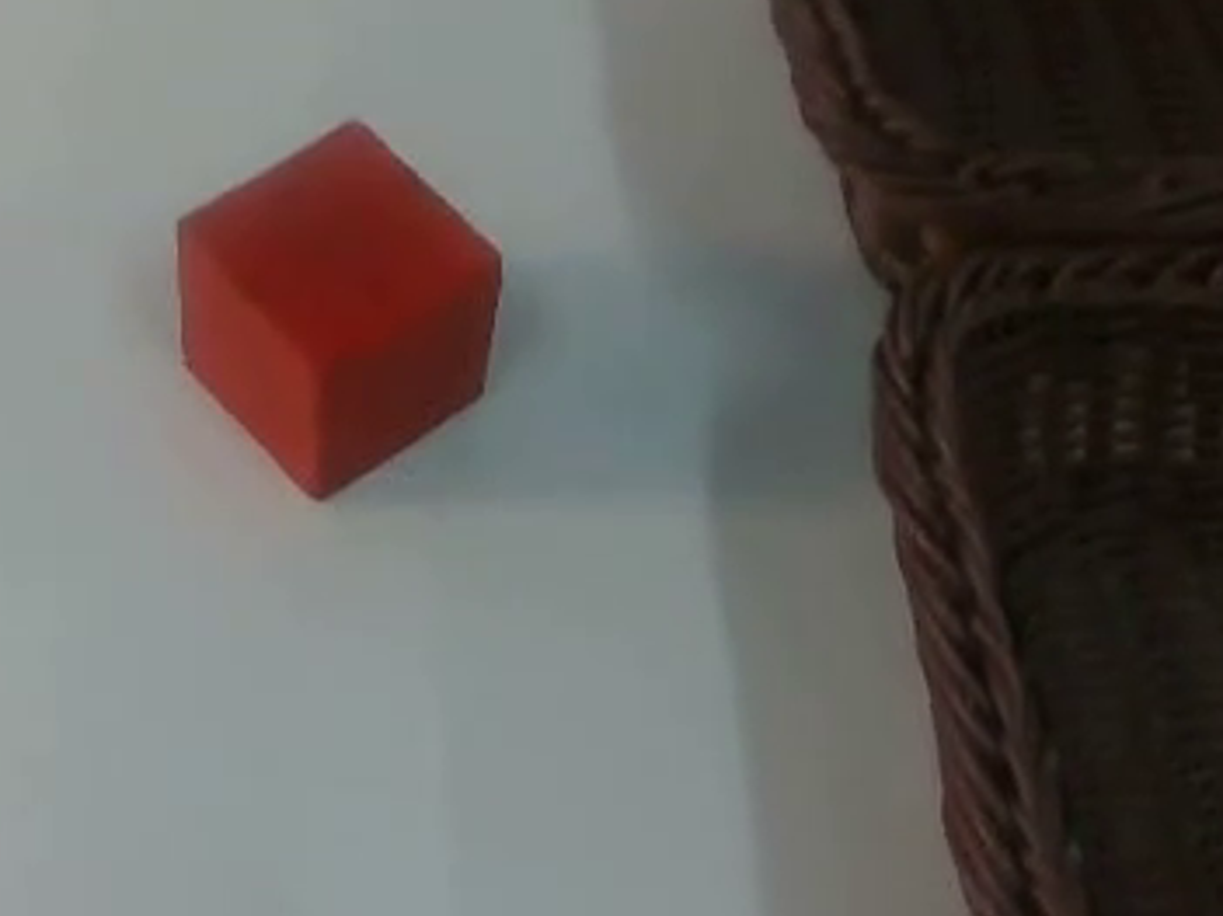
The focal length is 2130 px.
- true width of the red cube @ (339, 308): 2.6 in
